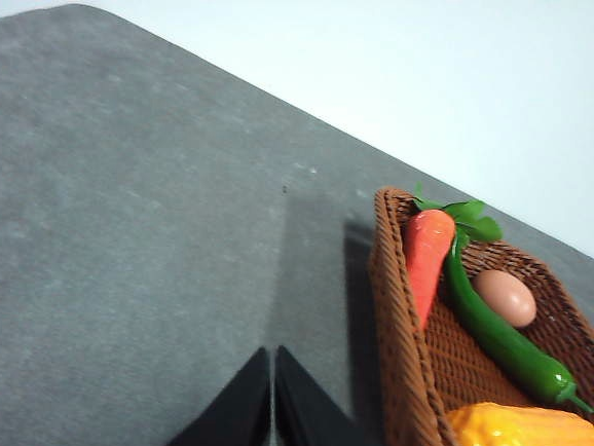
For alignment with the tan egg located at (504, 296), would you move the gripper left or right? right
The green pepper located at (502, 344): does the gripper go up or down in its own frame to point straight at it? down
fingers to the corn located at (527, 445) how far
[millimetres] about 188 millimetres
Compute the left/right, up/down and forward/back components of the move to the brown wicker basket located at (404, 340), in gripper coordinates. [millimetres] right 71 millimetres, down 67 millimetres, forward 117 millimetres
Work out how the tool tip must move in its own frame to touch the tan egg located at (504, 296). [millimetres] right 202 millimetres, down 114 millimetres, forward 266 millimetres
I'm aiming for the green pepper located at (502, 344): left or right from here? right
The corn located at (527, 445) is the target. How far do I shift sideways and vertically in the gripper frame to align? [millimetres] right 129 millimetres, down 108 millimetres
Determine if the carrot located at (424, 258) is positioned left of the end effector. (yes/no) no
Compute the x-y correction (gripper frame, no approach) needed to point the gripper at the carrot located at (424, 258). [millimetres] right 121 millimetres, down 69 millimetres
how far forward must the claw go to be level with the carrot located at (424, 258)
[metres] about 0.244 metres
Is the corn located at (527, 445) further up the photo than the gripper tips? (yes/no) no
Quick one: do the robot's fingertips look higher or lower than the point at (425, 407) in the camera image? higher
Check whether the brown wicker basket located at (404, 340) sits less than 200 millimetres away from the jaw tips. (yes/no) yes
